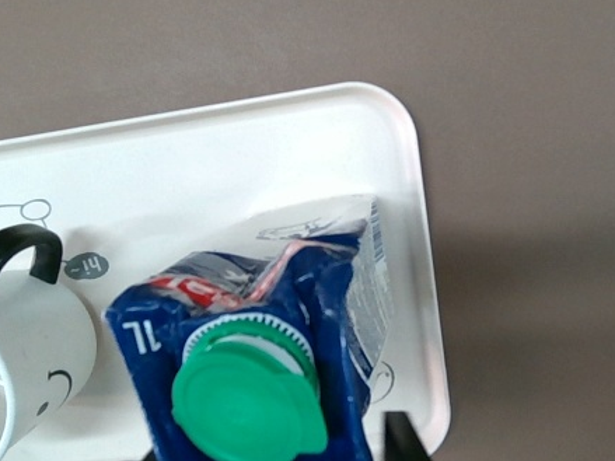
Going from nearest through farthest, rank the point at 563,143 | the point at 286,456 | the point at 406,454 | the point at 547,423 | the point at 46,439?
1. the point at 286,456
2. the point at 406,454
3. the point at 563,143
4. the point at 547,423
5. the point at 46,439

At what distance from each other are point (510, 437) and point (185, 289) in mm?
271

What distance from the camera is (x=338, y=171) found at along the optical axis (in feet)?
0.966

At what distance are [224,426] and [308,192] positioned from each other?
0.689 feet

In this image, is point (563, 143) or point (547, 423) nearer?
point (563, 143)

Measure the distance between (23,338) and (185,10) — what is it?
190mm

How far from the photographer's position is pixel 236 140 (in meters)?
0.305

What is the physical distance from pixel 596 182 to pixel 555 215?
0.027 metres

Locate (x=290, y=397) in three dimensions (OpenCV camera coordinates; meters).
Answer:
(-0.003, 0.029, 0.095)

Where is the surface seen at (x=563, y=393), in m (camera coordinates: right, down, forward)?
(0.148, 0.094, 0.302)

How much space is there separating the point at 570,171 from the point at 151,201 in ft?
0.769

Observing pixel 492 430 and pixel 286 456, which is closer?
pixel 286 456

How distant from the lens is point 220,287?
0.109 meters

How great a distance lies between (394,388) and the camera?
30.8cm

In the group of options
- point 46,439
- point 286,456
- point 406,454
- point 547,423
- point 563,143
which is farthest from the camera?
point 46,439

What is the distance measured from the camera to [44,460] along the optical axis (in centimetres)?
34.8

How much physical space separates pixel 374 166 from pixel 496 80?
0.080 meters

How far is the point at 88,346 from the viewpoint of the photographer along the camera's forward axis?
0.322 metres

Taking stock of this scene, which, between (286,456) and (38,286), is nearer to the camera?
(286,456)

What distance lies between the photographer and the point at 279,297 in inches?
3.99

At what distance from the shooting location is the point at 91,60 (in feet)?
1.028

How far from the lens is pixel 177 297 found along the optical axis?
10.4 centimetres

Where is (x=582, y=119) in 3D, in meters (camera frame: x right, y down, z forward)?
(0.147, -0.059, 0.283)
